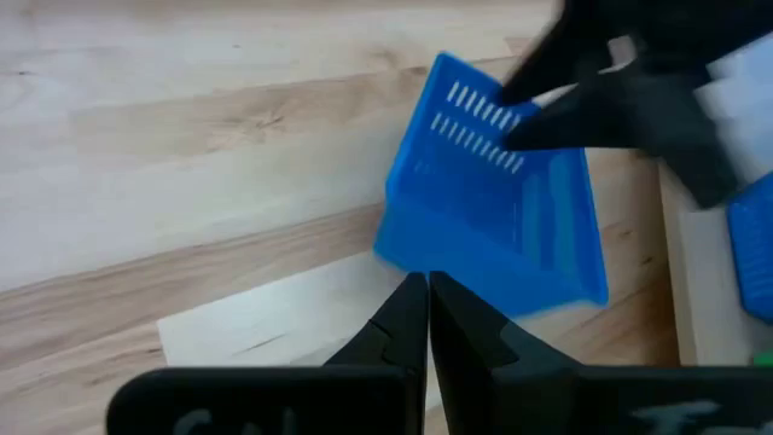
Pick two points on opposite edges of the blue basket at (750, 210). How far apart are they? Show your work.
True span: about 9.1 cm
Edge pixels: (750, 186), (750, 313)
Span in the image = 313 - 186 = 127 px
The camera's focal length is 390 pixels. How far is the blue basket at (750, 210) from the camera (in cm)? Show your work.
Distance = focal length * true span / span in the image = 390 * 9.1 / 127 = 27.9 cm
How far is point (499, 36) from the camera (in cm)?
36.7
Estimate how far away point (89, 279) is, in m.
0.190
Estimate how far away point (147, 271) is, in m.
0.200
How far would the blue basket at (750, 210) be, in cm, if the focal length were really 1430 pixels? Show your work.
Distance = focal length * true span / span in the image = 1430 * 9.1 / 127 = 102.5 cm
